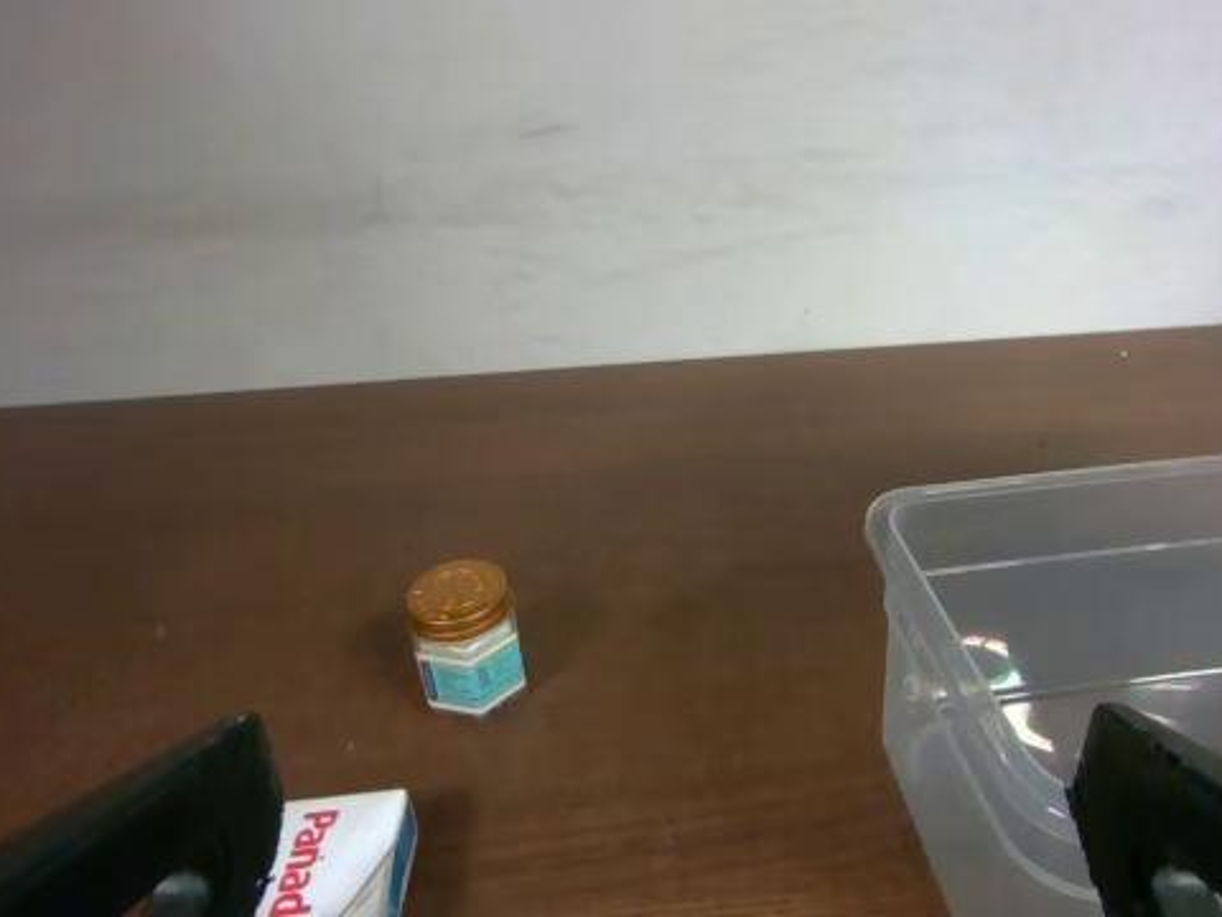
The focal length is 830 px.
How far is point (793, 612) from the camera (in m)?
0.374
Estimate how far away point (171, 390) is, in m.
0.607
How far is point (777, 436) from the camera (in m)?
0.517
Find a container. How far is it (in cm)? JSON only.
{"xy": [459, 599], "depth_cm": 30.8}
